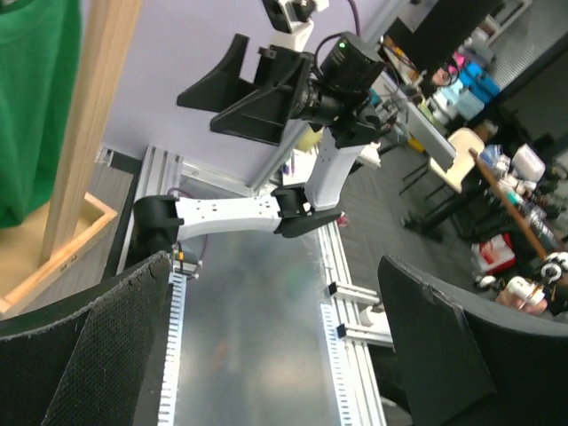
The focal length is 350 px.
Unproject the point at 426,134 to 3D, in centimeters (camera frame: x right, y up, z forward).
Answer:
(34.9, 19.8, 85.5)

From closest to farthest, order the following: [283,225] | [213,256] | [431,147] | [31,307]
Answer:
[31,307] < [283,225] < [213,256] < [431,147]

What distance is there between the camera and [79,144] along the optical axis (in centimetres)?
36.6

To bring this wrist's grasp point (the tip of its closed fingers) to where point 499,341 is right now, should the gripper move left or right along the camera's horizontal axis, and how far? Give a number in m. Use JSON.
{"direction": "right", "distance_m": 0.048}

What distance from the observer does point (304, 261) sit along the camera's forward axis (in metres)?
0.912

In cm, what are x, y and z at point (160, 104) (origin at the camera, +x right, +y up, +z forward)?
(-27.7, 24.6, 77.2)

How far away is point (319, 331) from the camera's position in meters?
0.797

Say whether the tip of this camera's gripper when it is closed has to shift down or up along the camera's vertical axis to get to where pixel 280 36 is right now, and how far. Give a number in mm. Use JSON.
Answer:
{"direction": "up", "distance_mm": 224}

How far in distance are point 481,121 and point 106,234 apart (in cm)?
434.7

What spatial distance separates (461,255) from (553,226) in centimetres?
86.9

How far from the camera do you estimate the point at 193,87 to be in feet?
1.352

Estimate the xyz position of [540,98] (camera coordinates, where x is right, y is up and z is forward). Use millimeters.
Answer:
(2630, 1195, 3548)

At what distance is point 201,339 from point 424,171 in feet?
12.746

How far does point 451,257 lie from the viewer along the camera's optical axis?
3344mm

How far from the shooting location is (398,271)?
5.13 inches

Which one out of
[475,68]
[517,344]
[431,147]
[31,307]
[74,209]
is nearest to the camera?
[517,344]

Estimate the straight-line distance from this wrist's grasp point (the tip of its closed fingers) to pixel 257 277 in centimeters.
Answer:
65.9

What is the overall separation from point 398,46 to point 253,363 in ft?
2.509

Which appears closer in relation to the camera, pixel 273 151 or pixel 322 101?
pixel 322 101

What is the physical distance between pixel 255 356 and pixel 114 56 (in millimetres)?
557

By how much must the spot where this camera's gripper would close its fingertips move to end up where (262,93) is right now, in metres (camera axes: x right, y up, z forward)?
(-0.020, 0.143, 0.207)

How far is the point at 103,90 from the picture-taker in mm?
344

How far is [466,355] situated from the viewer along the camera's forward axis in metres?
0.084

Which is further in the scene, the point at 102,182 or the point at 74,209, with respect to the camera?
the point at 102,182

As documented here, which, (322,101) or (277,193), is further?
(277,193)

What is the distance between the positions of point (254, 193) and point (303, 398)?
52.2cm

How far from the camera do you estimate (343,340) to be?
81.6 centimetres
